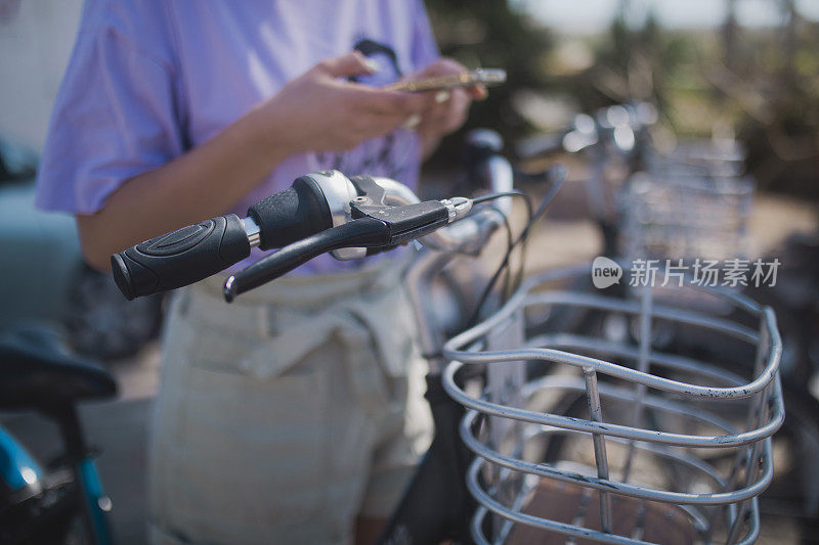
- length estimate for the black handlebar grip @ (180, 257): 9.3 cm
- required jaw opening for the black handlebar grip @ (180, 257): 3.7 cm
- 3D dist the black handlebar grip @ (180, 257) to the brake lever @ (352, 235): 11.6 cm
